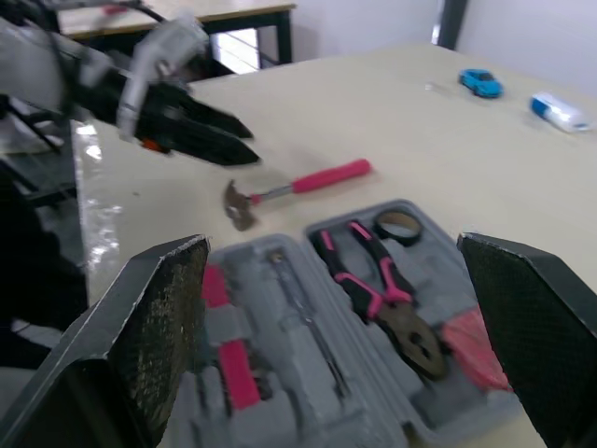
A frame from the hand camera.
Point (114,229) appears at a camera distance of 377 millimetres.
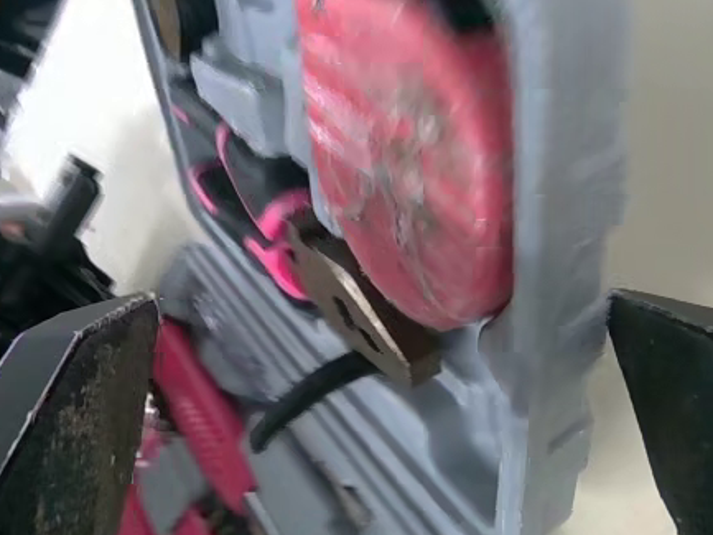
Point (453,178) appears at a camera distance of 85 millimetres.
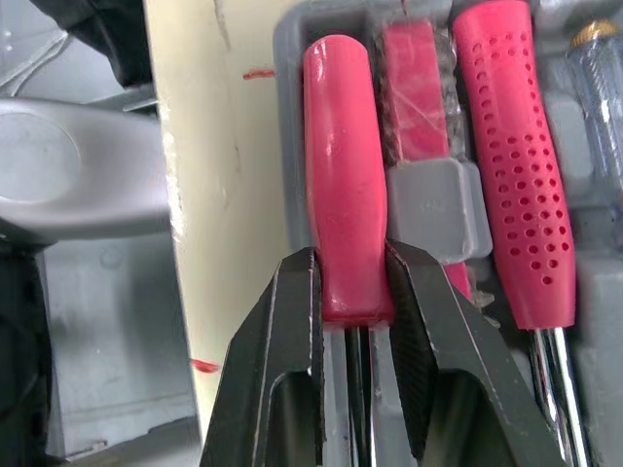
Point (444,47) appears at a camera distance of 120 millimetres.
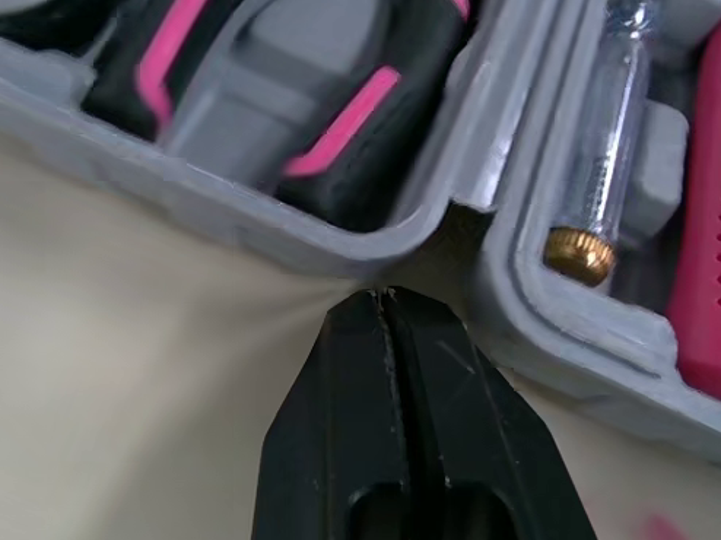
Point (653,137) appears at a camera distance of 114 millimetres.
